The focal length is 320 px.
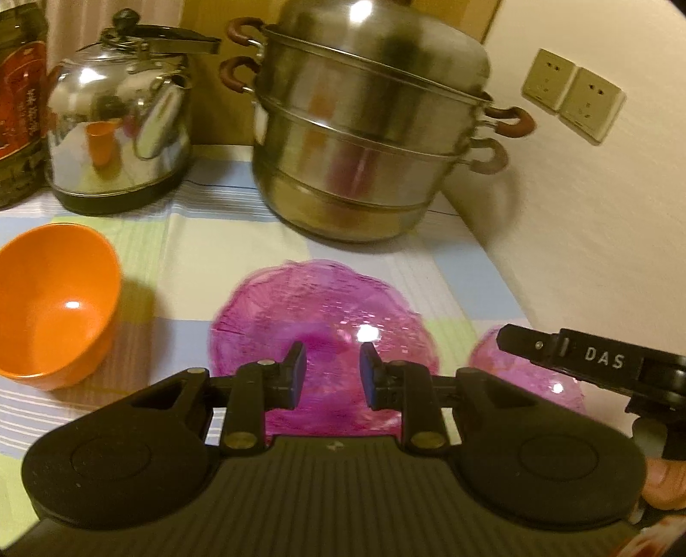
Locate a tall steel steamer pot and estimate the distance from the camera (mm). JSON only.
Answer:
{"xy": [369, 128], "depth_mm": 278}

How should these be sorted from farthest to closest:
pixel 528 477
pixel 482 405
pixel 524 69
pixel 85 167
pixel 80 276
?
pixel 524 69 > pixel 85 167 > pixel 80 276 > pixel 482 405 > pixel 528 477

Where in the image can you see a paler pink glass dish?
[528, 377]

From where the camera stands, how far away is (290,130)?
29.7 centimetres

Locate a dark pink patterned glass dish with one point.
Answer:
(322, 326)

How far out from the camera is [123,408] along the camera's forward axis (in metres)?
0.061

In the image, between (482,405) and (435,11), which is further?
(435,11)

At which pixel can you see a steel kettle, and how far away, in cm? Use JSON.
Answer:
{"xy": [120, 128], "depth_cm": 26.2}

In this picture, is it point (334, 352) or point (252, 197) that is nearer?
point (334, 352)

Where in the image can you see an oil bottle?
(17, 107)

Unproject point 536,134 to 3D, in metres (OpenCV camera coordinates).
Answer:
(0.295, -0.215, 0.385)

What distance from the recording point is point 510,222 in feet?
1.484

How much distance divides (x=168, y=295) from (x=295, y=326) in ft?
0.424

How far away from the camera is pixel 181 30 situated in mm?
302

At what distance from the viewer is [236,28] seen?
294 mm

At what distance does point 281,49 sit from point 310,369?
0.310 meters

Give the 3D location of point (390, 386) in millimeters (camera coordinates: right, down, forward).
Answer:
(15, 34, 95)

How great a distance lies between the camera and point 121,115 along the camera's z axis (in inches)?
9.99

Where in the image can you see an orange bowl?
(56, 308)

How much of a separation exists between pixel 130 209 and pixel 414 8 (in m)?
0.396

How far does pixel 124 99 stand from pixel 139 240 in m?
0.163

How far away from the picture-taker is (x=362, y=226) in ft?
1.189

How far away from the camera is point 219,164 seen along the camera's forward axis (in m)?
0.449
